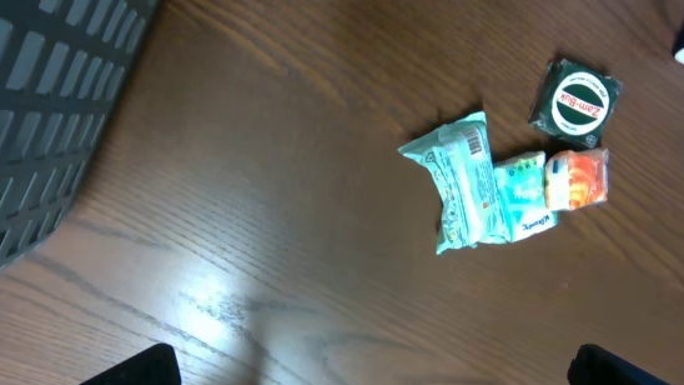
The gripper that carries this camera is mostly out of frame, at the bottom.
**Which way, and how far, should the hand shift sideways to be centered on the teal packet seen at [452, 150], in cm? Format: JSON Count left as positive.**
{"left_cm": -6.9}

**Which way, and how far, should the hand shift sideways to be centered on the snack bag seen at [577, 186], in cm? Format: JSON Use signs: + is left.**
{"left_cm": -18.4}

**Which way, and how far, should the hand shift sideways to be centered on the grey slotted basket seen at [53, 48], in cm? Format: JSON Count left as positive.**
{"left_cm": 15.8}

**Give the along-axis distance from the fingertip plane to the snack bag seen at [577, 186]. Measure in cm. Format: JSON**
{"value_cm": 26.8}

